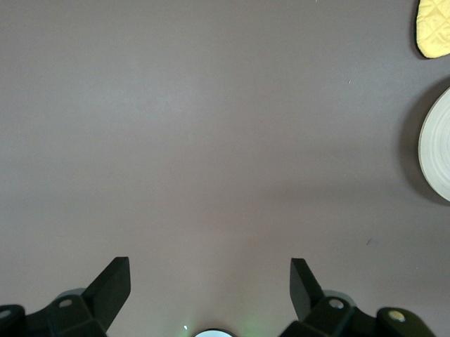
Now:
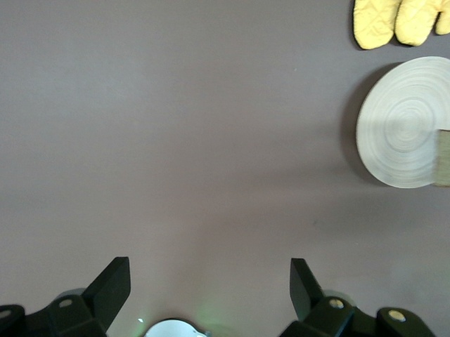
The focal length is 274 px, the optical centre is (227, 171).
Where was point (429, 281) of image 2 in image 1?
out of view
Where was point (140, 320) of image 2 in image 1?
[185, 327]
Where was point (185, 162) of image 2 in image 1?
[234, 174]
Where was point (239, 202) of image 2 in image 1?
[287, 216]
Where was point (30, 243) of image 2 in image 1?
[92, 244]
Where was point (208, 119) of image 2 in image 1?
[259, 131]
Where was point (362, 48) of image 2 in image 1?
[426, 56]
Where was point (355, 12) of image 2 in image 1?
[418, 20]
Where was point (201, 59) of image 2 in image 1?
[253, 74]
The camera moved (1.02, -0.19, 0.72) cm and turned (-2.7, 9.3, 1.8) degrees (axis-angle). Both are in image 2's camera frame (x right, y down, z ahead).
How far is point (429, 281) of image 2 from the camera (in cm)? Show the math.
Same point in image 1: out of view, so can't triangulate
Depth by eye ≈ 78.6 cm
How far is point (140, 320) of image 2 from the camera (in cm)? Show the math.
Same point in image 1: (185, 327)
Lens distortion: small
Without the rotation = (185, 327) rotated by (2.7, -9.3, -1.8) degrees = (145, 318)
Disparity in x = 145 - 140 = 5 px, too small to triangulate
Depth by eye ≈ 70.7 cm
